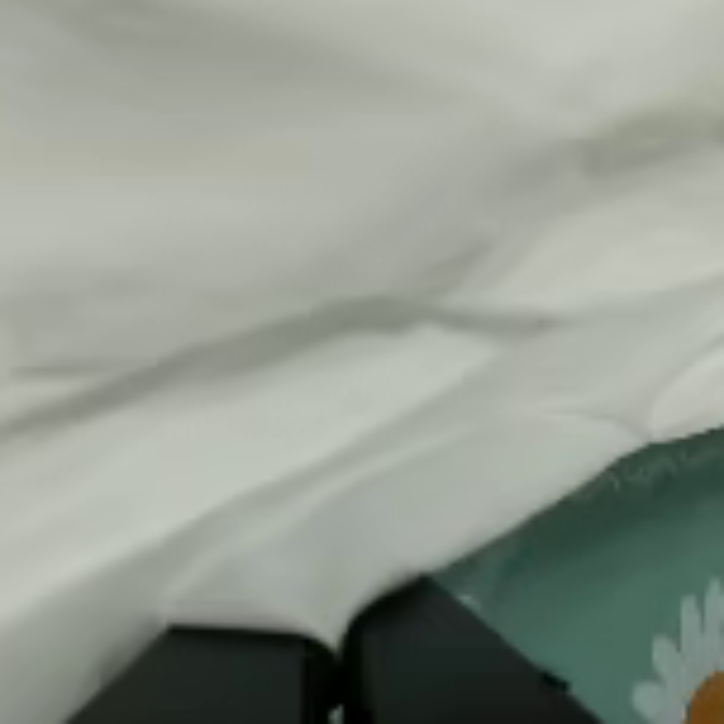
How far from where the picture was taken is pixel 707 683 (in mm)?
463

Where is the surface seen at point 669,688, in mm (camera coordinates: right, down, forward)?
(120, 128, 447)

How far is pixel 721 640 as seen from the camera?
467mm

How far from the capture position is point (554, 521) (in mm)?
397

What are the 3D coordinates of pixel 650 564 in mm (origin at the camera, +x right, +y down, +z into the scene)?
(109, 77, 433)

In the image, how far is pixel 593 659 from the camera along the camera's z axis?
417 mm

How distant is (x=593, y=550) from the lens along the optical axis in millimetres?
411

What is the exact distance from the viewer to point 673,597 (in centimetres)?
44.5

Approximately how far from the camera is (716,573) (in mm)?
461

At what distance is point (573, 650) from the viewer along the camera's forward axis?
1.344 feet

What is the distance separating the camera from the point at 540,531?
39.3 cm
